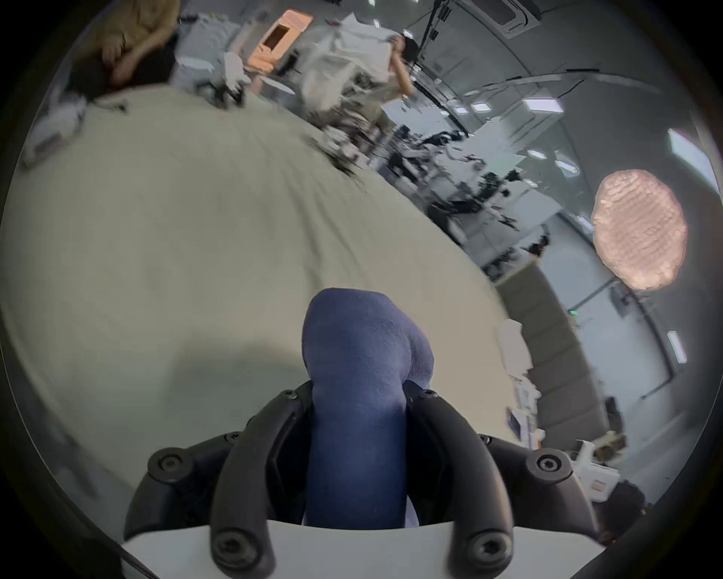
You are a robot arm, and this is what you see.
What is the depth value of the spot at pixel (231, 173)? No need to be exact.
~30 centimeters
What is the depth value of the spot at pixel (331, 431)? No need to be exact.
~7 centimeters
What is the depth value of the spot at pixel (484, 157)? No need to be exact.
~444 centimeters
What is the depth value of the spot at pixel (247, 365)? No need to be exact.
~19 centimeters
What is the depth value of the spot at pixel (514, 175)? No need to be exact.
~209 centimeters
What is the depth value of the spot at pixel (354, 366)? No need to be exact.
~10 centimeters
